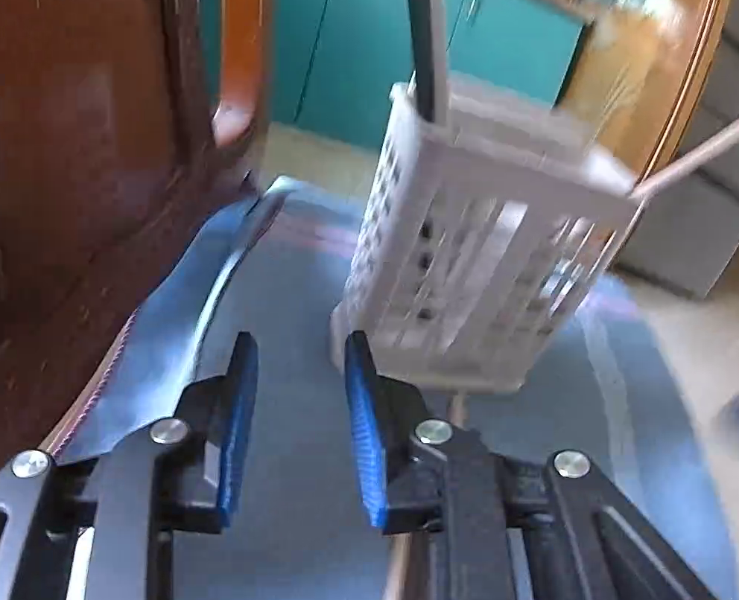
In this image, which is closer: point (593, 452) or point (649, 112)? Answer: point (593, 452)
What distance is point (136, 23) from the camera at? Answer: 120mm
Tell me how far it is between point (185, 443) and point (580, 214). Answer: 203mm
Please compute the straight-line distance between point (649, 112) and point (423, 368). Answer: 1004mm
Work out how far point (185, 443) is from the camera's viewpoint. Answer: 75mm
closer one? point (580, 214) / point (423, 368) Answer: point (580, 214)
